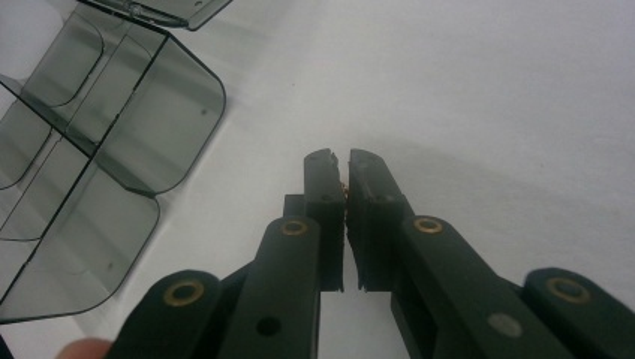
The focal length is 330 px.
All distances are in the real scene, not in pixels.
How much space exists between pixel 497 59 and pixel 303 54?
0.081 meters

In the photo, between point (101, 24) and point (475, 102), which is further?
point (101, 24)

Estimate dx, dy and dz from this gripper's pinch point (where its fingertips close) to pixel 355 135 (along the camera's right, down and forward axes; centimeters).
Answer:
(0.7, -2.4, 1.8)

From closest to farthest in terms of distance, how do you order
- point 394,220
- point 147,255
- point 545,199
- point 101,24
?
1. point 394,220
2. point 545,199
3. point 147,255
4. point 101,24

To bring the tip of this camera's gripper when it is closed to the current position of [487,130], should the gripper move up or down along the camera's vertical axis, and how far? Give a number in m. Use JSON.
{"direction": "up", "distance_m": 0.023}

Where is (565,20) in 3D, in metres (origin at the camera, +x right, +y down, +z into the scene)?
(0.086, -0.055, 0.111)

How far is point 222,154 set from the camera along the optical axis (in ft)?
0.498

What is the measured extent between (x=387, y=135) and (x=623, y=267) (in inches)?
3.09

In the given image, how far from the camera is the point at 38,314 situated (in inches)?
4.94

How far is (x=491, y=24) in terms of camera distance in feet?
0.400

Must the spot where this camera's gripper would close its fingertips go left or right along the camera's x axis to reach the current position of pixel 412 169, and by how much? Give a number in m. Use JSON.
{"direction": "right", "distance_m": 0.026}

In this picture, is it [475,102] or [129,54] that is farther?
[129,54]

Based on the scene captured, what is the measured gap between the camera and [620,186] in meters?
0.094

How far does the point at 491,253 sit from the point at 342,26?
0.113 m

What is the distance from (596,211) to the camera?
3.67 inches

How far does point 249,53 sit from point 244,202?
77 millimetres

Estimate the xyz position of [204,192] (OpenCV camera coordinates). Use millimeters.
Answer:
(-52, 6, 150)

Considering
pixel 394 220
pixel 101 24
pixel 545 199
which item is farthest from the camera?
pixel 101 24

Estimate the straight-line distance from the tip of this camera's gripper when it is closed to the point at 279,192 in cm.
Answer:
3.4

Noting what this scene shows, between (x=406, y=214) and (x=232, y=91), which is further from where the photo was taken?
(x=232, y=91)

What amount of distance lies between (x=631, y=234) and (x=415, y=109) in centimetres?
7.3

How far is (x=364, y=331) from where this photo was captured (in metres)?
0.107

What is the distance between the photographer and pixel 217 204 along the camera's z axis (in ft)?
0.476

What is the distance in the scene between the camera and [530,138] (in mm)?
107

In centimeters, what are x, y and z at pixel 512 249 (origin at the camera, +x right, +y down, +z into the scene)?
(5.9, 2.1, 9.8)

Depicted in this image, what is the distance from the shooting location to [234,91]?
0.160 m

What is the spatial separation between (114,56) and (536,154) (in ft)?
0.755
